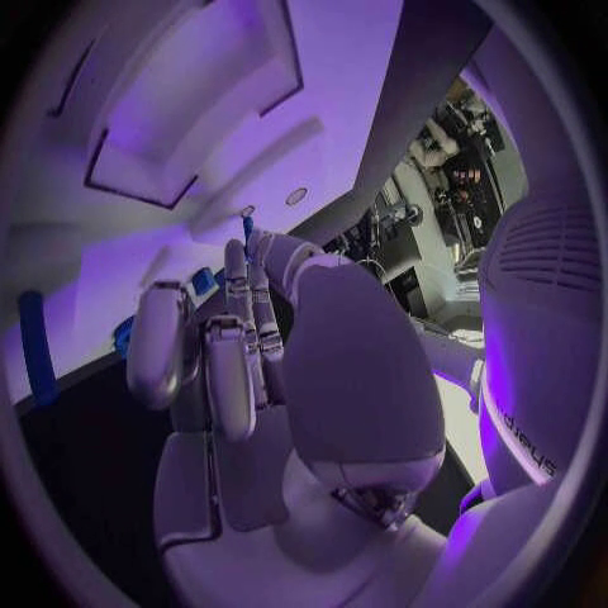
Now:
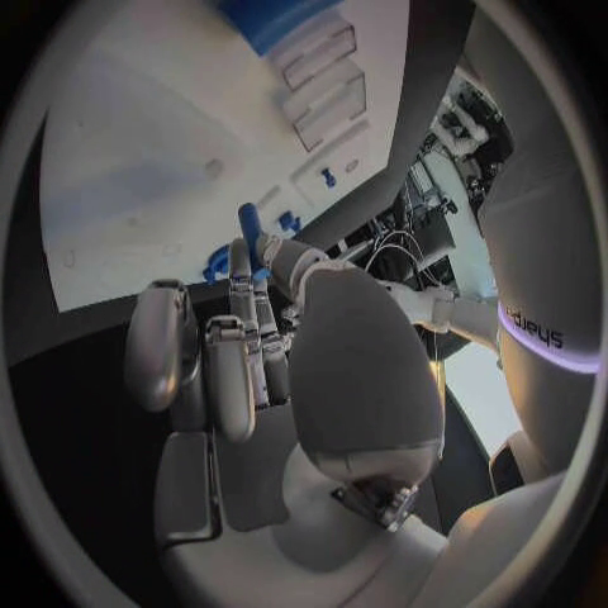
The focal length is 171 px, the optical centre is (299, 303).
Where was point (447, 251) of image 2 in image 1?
[413, 262]
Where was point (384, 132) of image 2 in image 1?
[352, 143]
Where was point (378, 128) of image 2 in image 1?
[342, 136]
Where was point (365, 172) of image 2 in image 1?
[322, 199]
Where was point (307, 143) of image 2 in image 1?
[160, 198]
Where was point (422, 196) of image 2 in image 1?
[389, 208]
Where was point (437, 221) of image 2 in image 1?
[404, 233]
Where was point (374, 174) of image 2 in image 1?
[335, 199]
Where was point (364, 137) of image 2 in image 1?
[316, 151]
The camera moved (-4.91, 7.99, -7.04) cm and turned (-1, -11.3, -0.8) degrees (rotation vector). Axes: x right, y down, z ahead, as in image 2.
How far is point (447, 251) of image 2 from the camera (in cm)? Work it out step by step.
Same point in image 1: (413, 262)
Lens distortion: too large to triangulate
Depth ≈ 119.3 cm
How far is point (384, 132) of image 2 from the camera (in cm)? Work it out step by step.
Same point in image 1: (352, 143)
Lens distortion: too large to triangulate
Depth ≈ 17.7 cm
